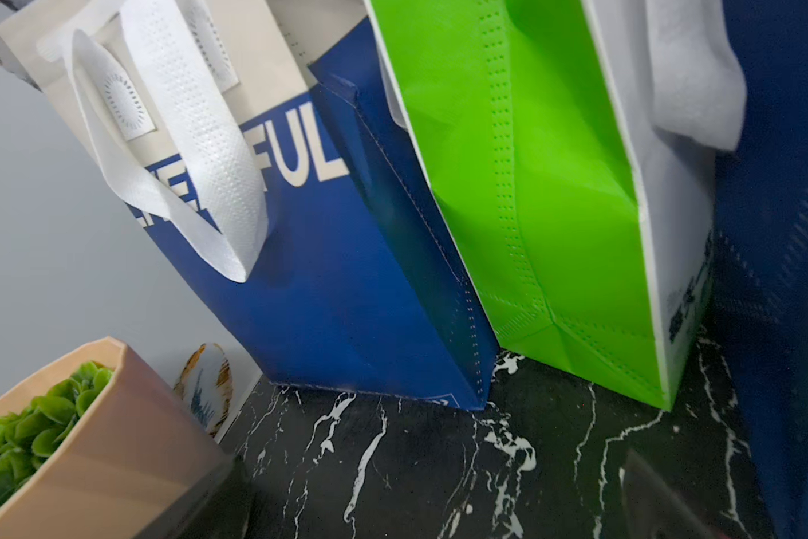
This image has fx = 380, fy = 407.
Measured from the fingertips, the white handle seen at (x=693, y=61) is 12.6 centimetres away.
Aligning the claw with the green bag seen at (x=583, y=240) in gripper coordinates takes 5.2 centimetres right and 3.0 centimetres up.
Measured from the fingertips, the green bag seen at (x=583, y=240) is 8.9 centimetres away.
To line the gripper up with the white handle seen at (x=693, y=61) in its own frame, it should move 7.2 centimetres right and 8.5 centimetres up.
